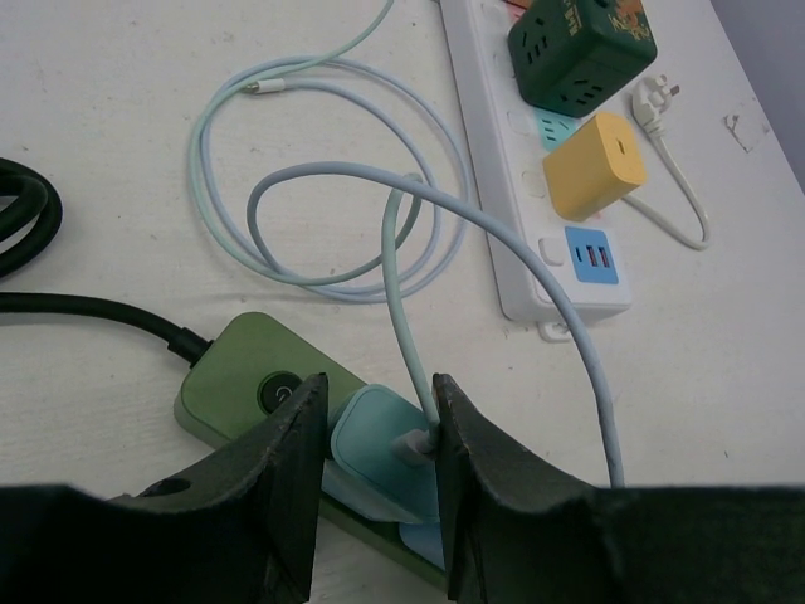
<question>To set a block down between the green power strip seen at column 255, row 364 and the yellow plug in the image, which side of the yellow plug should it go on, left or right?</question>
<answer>left</answer>
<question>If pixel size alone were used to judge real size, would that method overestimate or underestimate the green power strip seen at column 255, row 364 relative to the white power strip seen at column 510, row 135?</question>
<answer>overestimate</answer>
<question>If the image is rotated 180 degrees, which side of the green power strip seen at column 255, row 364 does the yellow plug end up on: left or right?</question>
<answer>left</answer>
